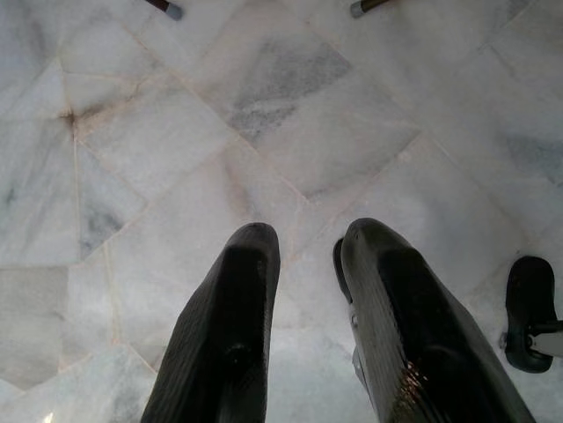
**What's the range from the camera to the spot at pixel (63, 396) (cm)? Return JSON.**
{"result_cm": 73.2}

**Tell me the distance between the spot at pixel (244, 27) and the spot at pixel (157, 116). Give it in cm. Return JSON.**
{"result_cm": 25.7}

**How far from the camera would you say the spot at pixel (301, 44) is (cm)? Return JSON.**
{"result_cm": 70.4}

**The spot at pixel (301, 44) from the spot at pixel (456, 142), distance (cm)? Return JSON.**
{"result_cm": 35.6}

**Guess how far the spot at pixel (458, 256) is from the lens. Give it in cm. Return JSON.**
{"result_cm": 64.5}

